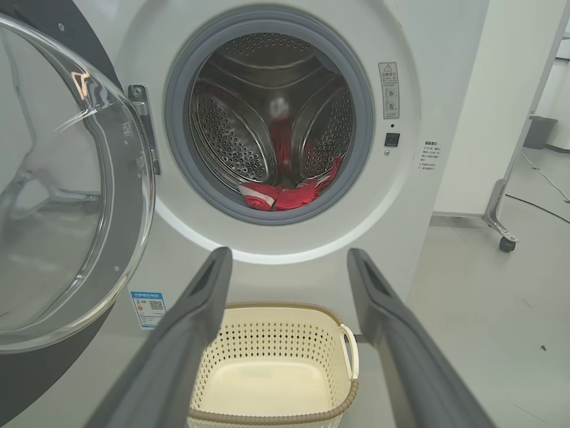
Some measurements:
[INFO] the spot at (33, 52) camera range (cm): 25
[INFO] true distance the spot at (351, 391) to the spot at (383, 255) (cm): 24
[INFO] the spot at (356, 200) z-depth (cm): 52
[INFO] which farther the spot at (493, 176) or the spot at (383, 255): spot at (493, 176)
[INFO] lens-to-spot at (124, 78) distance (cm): 44
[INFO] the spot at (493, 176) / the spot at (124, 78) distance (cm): 124
